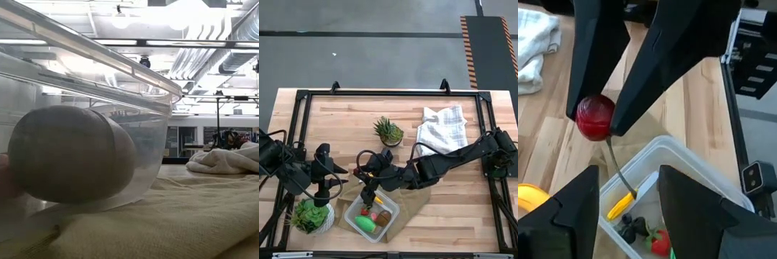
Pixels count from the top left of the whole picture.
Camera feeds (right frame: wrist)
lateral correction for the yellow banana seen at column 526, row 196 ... 13 cm left.
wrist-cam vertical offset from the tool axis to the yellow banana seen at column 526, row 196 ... 15 cm down.
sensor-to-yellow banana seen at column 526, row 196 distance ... 36 cm.
